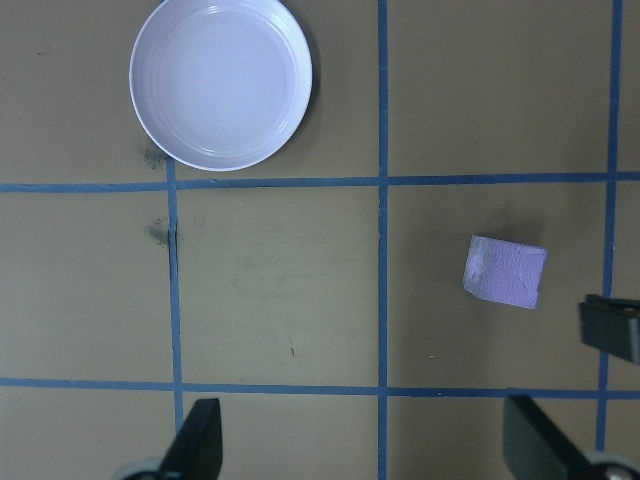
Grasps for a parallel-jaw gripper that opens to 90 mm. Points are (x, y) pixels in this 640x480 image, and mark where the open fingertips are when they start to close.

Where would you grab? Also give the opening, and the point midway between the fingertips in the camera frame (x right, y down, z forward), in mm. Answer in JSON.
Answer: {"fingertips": [[492, 307], [509, 230]], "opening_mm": 81, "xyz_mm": [178, 33, 469]}

